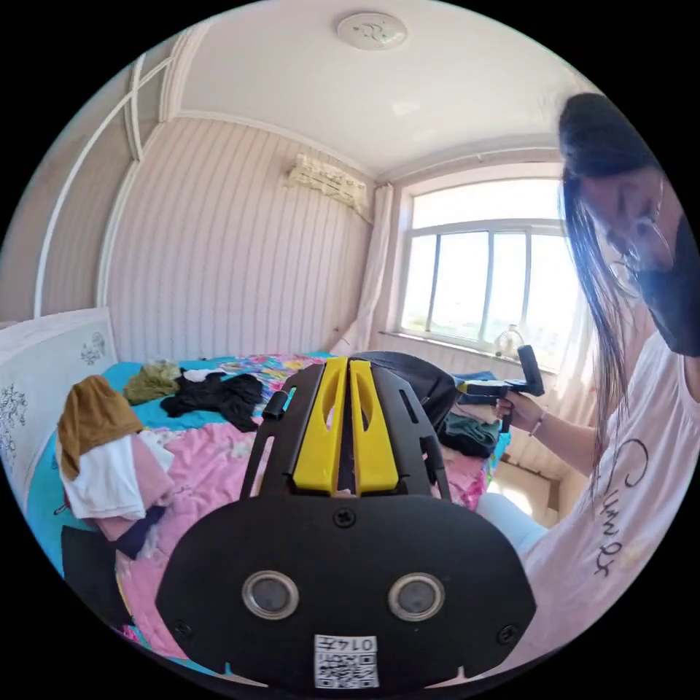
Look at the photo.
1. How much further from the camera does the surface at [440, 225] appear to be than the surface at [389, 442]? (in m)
1.90 meters
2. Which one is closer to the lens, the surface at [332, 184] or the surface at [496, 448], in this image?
The surface at [496, 448]
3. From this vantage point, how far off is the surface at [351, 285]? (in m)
2.45 meters
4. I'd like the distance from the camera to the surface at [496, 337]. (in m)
1.65 meters
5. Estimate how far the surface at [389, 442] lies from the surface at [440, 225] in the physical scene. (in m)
2.65 meters
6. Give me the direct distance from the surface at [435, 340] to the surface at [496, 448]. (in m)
1.42 meters
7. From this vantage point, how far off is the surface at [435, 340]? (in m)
2.08 meters
